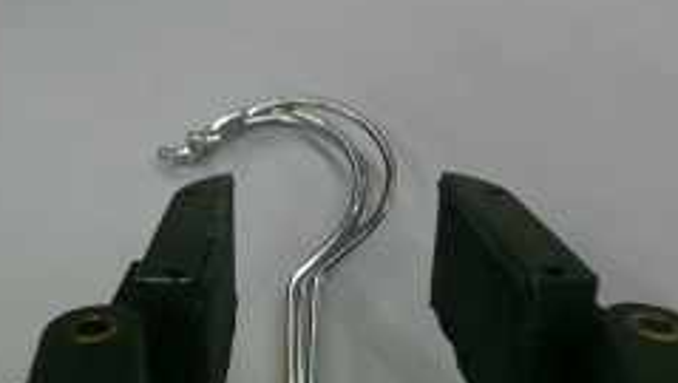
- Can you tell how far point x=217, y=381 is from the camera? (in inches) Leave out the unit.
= 3.2
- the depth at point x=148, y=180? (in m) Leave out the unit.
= 0.154
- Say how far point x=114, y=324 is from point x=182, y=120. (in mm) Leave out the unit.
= 102
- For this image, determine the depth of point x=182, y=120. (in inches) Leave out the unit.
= 6.4
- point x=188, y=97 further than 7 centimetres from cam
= yes
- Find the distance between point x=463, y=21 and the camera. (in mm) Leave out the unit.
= 181
